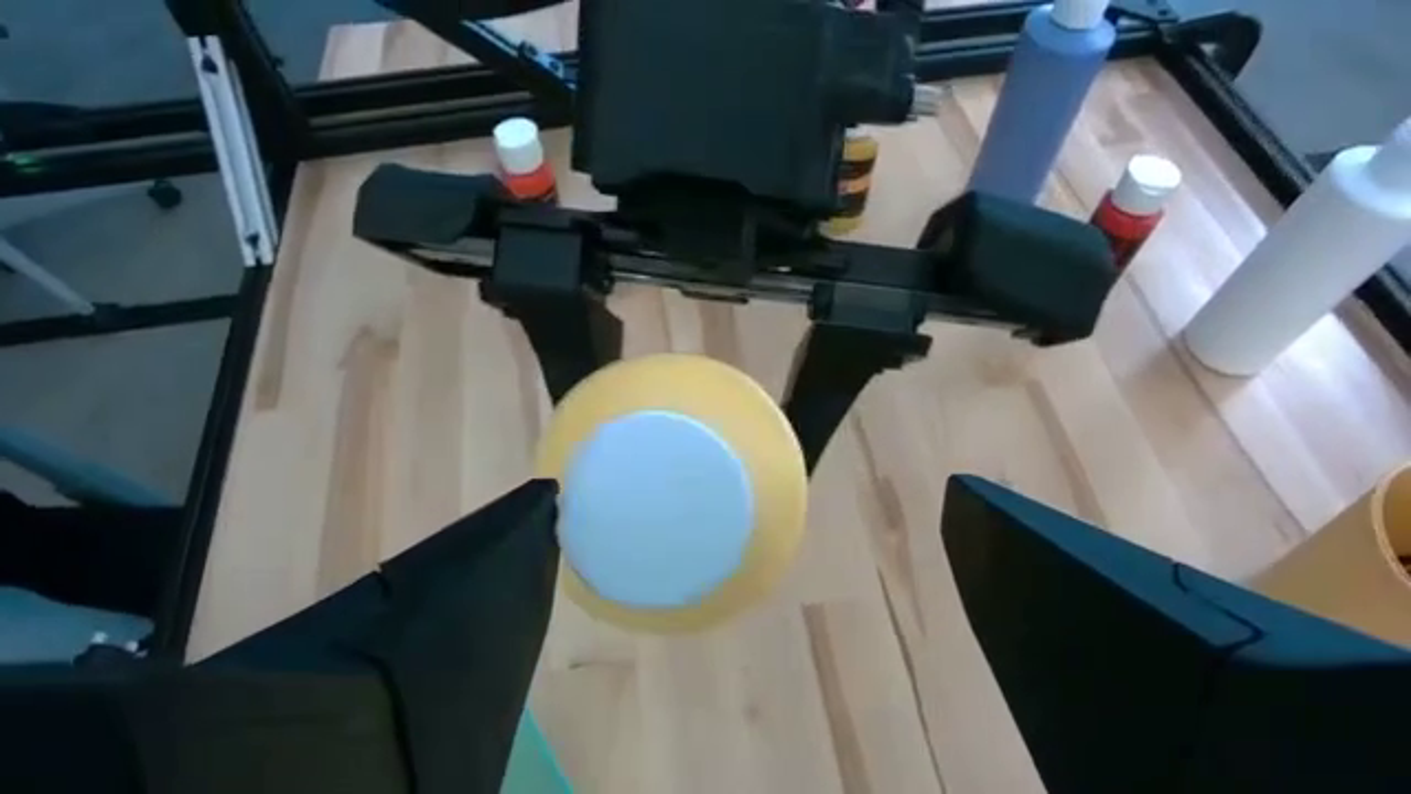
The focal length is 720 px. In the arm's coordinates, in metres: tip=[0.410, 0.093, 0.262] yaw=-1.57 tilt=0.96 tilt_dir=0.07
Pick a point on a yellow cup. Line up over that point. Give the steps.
Yellow cup: at (1339, 576)
Spot straight below the gripper: (770, 511)
Offset right in the picture ≈ 0.237 m
Offset up in the picture ≈ 0.057 m (as if seen from straight overhead; perspective puts the point's pixel below the landing spot)
Picture right, in the arm's axes = (cos(yaw), sin(yaw)) = (cos(-1.57), sin(-1.57)) = (0.001, -1.000)
Picture up, in the arm's axes = (-sin(yaw), cos(yaw)) = (1.000, 0.001)
Move = offset right × picture right + offset up × picture up = 0.237 × (0.001, -1.000) + 0.057 × (1.000, 0.001) = (0.057, -0.237) m
Target = tip + move = (0.410, 0.093) + (0.057, -0.237) = (0.467, -0.144) m
Distance to move = √(0.057² + (-0.237)²) = 0.244 m
Lined up already (within 0.02 m)? 0.244 ≥ 0.02, so no
